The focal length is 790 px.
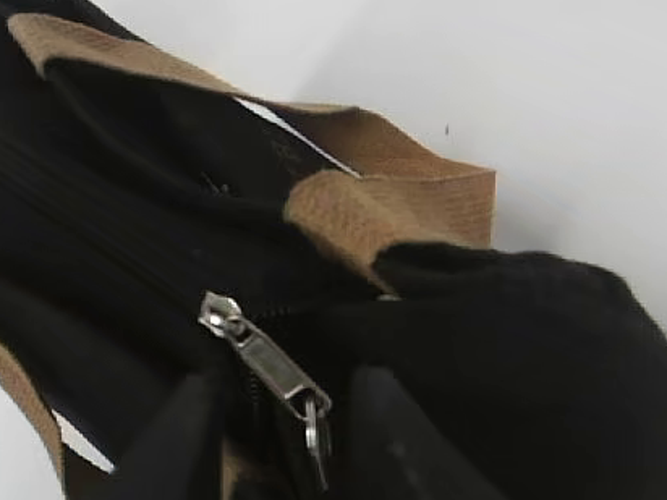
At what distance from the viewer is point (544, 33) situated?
1.163 ft

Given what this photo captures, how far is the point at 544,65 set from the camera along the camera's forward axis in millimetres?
351

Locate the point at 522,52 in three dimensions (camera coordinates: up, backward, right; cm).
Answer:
(8.6, -35.6, 8.2)

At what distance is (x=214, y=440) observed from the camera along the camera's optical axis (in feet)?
0.345

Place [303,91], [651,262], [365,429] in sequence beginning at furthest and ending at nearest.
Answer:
[303,91], [651,262], [365,429]

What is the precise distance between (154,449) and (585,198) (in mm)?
272

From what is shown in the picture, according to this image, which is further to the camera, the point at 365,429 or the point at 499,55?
the point at 499,55

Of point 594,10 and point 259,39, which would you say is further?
point 259,39

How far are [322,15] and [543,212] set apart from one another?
153mm

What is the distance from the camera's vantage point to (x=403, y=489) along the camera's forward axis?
0.086 m

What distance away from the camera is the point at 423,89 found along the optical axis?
36.9cm

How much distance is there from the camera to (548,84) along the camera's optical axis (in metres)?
0.348

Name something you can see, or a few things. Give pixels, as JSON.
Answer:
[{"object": "zipper", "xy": [94, 212]}]

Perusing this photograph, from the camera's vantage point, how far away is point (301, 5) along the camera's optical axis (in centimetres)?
40.8

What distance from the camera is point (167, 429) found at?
0.097 meters

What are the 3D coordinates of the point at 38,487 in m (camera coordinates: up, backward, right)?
(-0.117, -0.383, -0.145)

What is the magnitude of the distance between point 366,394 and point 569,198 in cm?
24.5

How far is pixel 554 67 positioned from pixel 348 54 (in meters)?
0.097
